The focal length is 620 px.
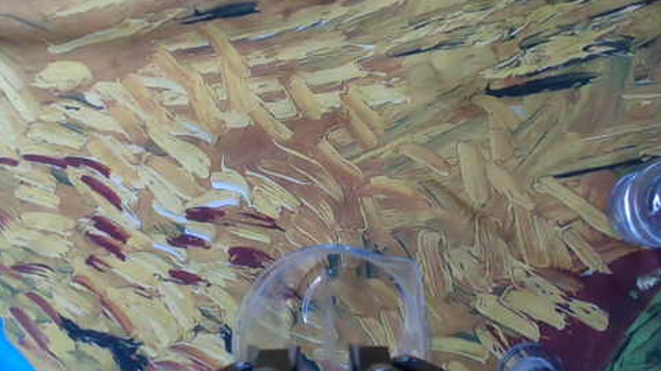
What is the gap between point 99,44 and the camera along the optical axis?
0.40 meters

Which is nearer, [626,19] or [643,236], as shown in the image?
[643,236]

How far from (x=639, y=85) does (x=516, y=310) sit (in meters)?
0.15

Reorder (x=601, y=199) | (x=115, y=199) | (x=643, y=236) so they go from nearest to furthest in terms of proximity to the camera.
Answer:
(x=643, y=236) < (x=601, y=199) < (x=115, y=199)

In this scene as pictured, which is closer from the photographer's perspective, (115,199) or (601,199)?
(601,199)

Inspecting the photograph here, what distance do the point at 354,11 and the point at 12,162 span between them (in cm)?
23.9

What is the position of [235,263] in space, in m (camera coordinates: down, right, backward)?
(0.048, -0.058, -0.379)

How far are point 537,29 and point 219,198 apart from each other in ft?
0.72

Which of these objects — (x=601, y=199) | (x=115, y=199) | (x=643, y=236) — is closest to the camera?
(x=643, y=236)

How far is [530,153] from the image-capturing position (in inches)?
14.45

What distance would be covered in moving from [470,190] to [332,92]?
10.3 centimetres

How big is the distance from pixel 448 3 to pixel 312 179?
0.14 m

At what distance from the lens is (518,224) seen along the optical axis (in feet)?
1.19

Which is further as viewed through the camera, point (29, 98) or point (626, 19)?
point (29, 98)

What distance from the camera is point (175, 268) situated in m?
0.38

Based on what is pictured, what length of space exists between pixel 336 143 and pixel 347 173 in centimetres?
2.0

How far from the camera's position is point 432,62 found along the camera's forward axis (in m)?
0.38

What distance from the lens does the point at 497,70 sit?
0.37 metres

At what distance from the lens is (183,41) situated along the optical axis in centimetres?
39.5

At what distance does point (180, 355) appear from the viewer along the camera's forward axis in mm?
378

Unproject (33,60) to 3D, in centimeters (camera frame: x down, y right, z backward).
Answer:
(-8.1, -19.3, -40.5)

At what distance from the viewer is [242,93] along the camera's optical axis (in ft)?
1.27

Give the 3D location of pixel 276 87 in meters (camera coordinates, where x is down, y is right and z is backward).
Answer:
(-0.061, -0.034, -0.386)
